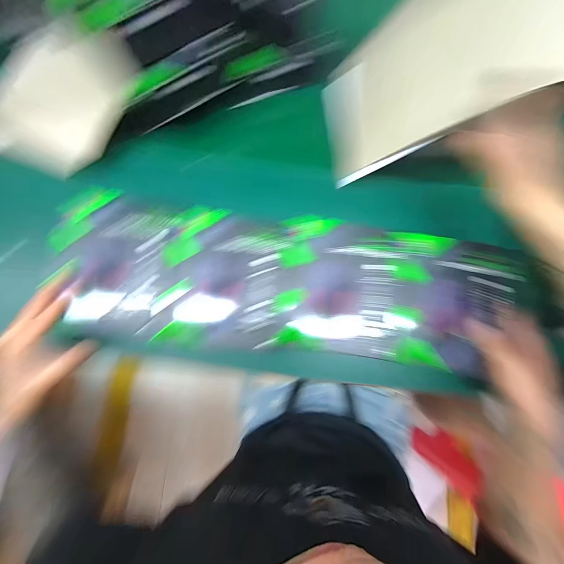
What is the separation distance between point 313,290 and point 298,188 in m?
0.317

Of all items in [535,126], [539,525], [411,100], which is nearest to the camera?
[535,126]

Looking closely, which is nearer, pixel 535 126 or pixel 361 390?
pixel 535 126

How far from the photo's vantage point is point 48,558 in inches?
11.16

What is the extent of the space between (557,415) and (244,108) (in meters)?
0.648

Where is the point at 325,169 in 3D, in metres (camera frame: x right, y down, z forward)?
(0.098, -0.251, 0.534)

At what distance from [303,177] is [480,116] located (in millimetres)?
331

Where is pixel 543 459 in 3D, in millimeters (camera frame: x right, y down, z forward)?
(305, 207, 278)

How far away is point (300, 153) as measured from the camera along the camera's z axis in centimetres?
52.3

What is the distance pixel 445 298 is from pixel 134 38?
1.782ft

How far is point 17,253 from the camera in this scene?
3.539 ft

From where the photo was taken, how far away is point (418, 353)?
31.4 cm

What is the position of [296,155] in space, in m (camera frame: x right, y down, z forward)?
(0.033, -0.277, 0.525)

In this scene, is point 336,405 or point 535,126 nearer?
point 535,126

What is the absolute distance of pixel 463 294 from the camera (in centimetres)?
32.8

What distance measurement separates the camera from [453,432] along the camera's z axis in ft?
2.391

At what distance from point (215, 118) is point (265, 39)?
156 mm

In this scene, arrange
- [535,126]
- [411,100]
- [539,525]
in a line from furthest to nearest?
[411,100]
[539,525]
[535,126]

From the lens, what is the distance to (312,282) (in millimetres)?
335

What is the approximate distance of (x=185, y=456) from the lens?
973 millimetres

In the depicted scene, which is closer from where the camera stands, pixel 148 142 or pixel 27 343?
pixel 27 343

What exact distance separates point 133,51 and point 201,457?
1236 millimetres

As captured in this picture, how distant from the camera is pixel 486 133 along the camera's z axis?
27.1 cm
